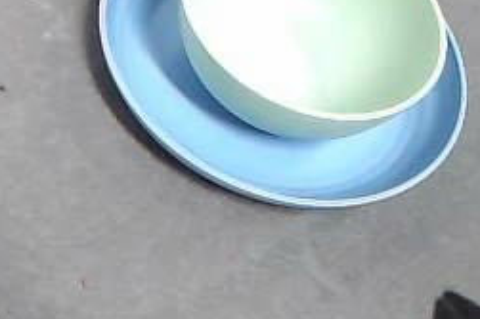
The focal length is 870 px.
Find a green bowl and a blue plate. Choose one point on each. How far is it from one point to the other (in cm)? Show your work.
Green bowl: at (312, 25), depth ≈ 49.3 cm
Blue plate: at (375, 165), depth ≈ 44.4 cm
Offset across the image ≈ 7.9 cm
Depth offset = 49.3 − 44.4 = 4.9 cm
Straight-line distance = √(offset across the image² + depth offset²) = √(7.9² + 4.9²) = 9.3 cm
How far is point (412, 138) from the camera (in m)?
0.453
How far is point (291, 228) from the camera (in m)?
0.426
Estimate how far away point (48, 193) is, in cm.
41.1
